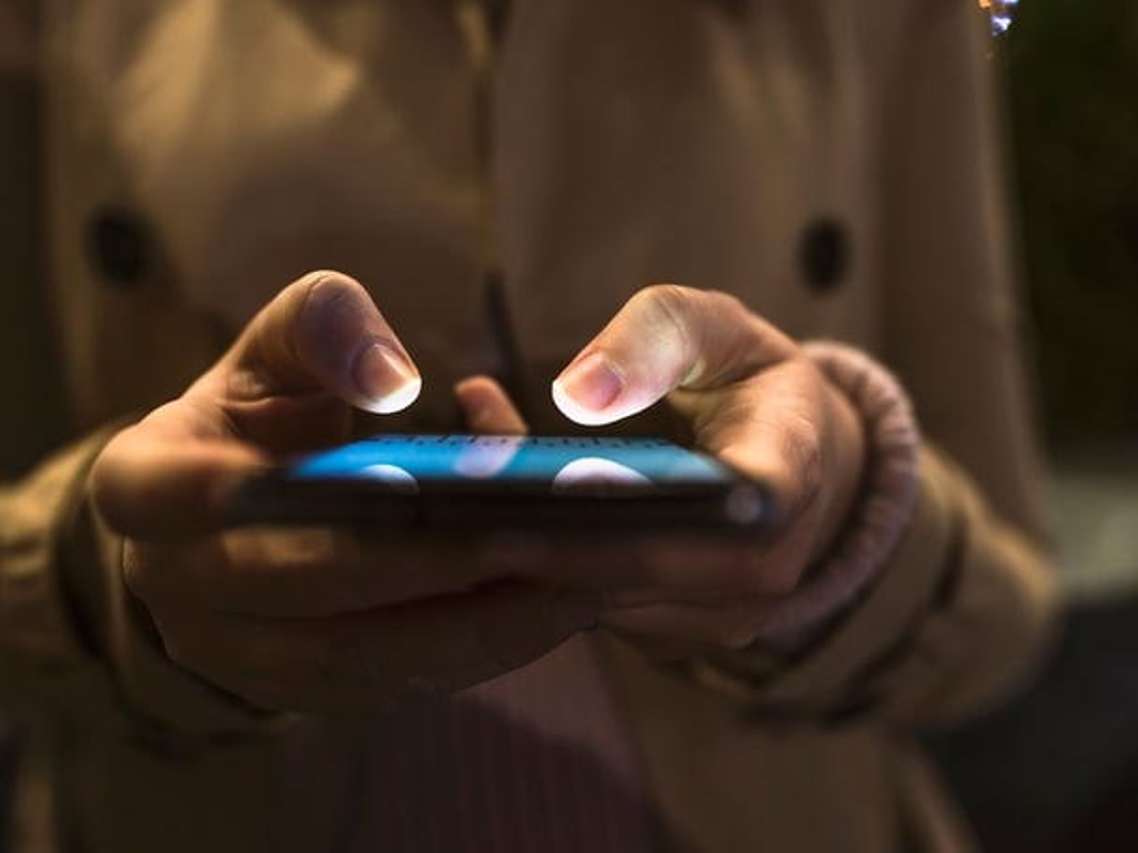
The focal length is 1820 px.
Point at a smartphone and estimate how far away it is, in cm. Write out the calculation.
Position in the image: (512, 490)
Opposite edges: (246, 486), (767, 493)
Span in pixels = sqrt((767 - 246)^2 + (493 - 486)^2) = 521 px
Actual span ≈ 7.5 cm
Depth = focal length * actual span / span in pixels = 1820 * 7.5 / 521 = 26.2 cm
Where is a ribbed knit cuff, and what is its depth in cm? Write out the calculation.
Position in the image: (872, 499)
Opposite edges: (816, 634), (887, 372)
Span in pixels = sqrt((887 - 816)^2 + (634 - 372)^2) = 271 px
Actual span ≈ 5.6 cm
Depth = focal length * actual span / span in pixels = 1820 * 5.6 / 271 = 37.6 cm
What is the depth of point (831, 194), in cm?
46.0
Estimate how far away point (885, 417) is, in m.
0.376
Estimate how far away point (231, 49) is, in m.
0.401
